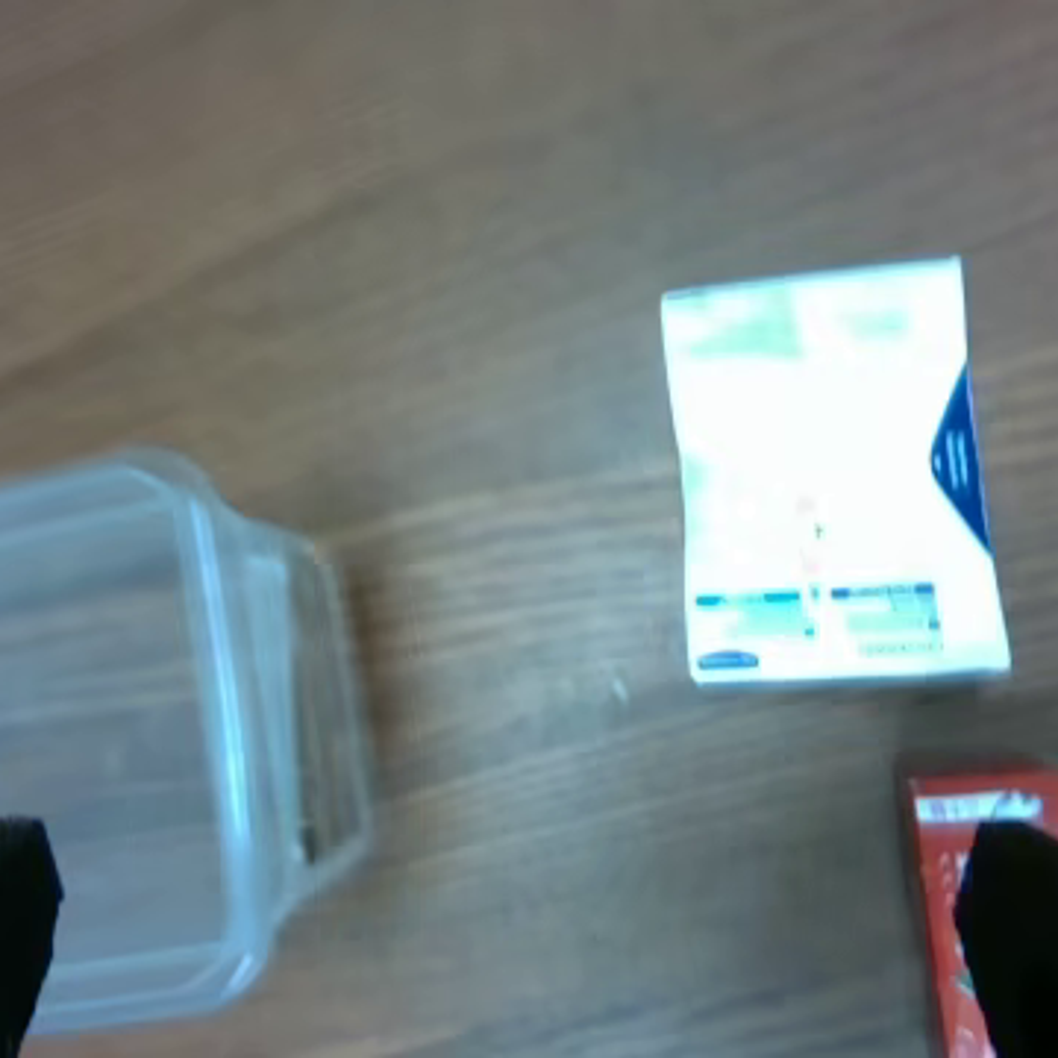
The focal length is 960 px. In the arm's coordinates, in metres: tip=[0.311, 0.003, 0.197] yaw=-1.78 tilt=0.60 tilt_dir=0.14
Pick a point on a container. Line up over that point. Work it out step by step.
Container: pixel (48, 648)
Spot straight below the gripper: (648, 723)
Gap right in the picture ≈ -0.219 m
Gap up in the picture ≈ 0.021 m
Picture right, in the arm's axes = (cos(yaw), sin(yaw)) = (cos(-1.78), sin(-1.78)) = (-0.208, -0.978)
Picture up, in the arm's axes = (-sin(yaw), cos(yaw)) = (0.978, -0.208)
Move = gap right × picture right + gap up × picture up = -0.219 × (-0.208, -0.978) + 0.021 × (0.978, -0.208) = (0.066, 0.210) m
Goal = tip + move = (0.311, 0.003) + (0.066, 0.210) = (0.377, 0.213) m
Length of the move = √(0.066² + 0.210²) = 0.220 m
Lined up before the move (within 0.02 m)? 0.220 ≥ 0.02, so no
